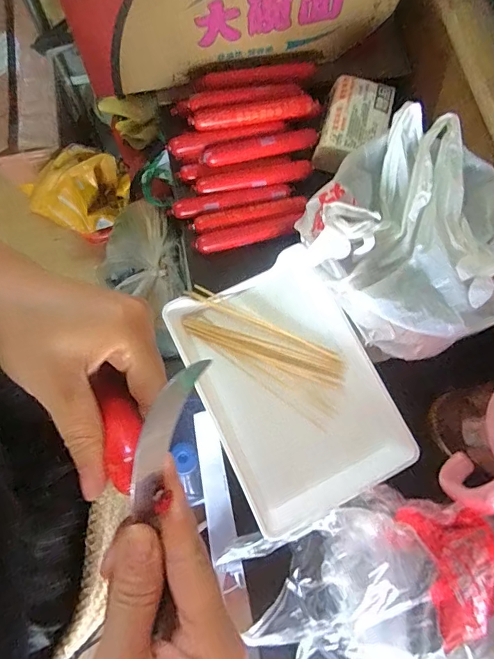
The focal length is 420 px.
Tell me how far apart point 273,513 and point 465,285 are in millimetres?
334

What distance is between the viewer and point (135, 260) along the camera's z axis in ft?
2.545

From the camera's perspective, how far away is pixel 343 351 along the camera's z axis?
55.8cm

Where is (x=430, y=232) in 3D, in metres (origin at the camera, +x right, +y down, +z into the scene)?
(0.201, -0.109, 0.464)

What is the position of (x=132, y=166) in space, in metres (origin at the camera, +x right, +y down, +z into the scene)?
(-0.296, -0.421, 1.030)

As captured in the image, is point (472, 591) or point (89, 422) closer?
point (89, 422)

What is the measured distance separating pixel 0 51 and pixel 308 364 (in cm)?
125.9

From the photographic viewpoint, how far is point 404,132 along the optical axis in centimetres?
47.0

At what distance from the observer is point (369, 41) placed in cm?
58.9

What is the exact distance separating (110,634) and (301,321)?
1.366ft

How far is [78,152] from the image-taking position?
104.8 cm

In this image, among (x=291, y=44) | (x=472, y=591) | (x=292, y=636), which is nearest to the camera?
(x=472, y=591)

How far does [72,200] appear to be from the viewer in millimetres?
1075

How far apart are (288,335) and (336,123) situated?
0.299 meters

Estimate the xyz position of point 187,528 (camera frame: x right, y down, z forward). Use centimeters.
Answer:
(-2.8, 8.8, 20.3)

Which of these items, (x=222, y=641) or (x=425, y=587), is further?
(x=425, y=587)

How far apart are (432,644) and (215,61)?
2.258 ft

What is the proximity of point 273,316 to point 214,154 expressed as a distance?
0.241 metres

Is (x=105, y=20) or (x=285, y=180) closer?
(x=105, y=20)

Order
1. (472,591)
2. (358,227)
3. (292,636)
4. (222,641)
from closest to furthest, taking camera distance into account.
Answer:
(222,641) → (472,591) → (358,227) → (292,636)

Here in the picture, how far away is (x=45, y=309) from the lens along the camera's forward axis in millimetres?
206

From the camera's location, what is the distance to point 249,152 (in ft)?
1.889

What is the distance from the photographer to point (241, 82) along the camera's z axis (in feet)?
1.818
